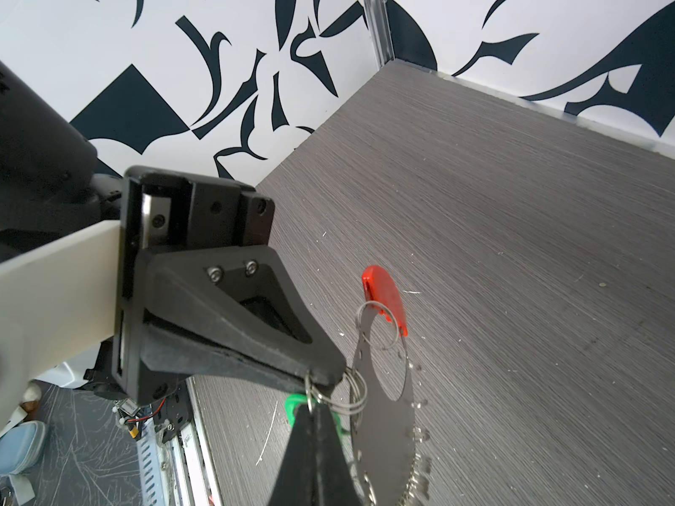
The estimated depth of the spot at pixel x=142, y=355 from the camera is 11 cm.
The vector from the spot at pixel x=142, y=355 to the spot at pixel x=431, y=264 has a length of 38 cm.
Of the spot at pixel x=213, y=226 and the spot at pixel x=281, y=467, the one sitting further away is the spot at pixel x=213, y=226.
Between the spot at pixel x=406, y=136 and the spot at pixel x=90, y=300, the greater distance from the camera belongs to the spot at pixel x=406, y=136.
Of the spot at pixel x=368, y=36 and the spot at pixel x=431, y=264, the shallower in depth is the spot at pixel x=431, y=264.
